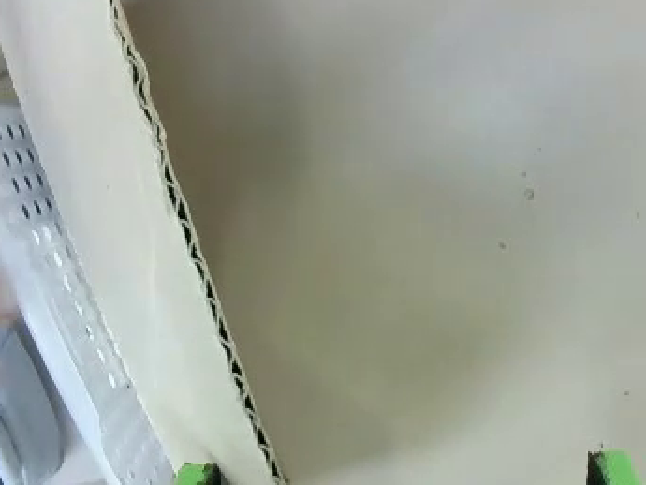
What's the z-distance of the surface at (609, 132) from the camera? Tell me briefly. 286 millimetres or so.
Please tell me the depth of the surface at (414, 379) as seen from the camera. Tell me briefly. Somewhere near 319 millimetres.
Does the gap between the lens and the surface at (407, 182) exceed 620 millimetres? No.
